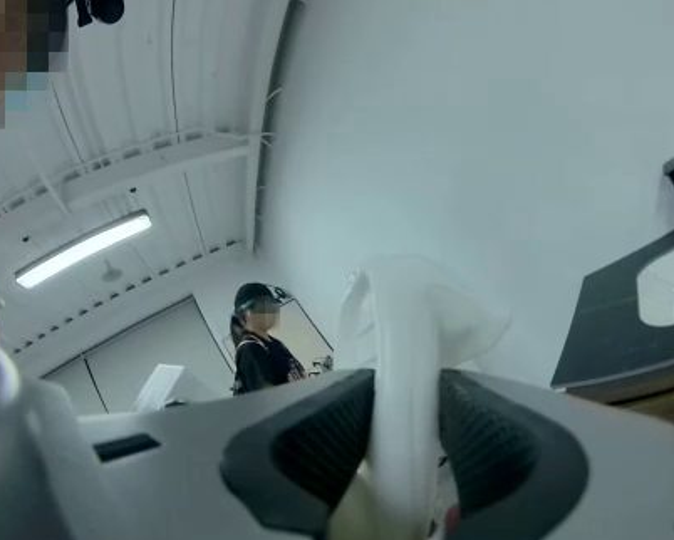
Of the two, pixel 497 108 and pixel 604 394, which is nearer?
pixel 604 394

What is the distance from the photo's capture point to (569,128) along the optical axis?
0.419m

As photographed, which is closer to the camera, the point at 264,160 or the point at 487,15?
the point at 487,15

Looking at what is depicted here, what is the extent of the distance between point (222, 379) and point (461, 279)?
2795 millimetres

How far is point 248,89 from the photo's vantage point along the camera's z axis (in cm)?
157.7

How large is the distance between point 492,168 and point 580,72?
1.293 ft

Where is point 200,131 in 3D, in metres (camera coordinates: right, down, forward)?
(-1.058, -0.967, 1.695)

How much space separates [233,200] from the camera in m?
2.625

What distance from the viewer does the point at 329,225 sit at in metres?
1.693

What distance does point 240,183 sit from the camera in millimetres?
2445

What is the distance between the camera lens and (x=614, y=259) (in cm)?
44.7

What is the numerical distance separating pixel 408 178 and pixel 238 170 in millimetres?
1850

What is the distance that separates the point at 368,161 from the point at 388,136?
18.6 centimetres

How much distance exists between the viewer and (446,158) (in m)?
0.791

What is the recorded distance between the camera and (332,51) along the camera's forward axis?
99.8 centimetres

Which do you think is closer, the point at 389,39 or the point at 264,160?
the point at 389,39

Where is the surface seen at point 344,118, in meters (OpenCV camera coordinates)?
(0.007, -0.746, 1.137)

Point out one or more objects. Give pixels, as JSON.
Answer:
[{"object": "person", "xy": [259, 337]}]
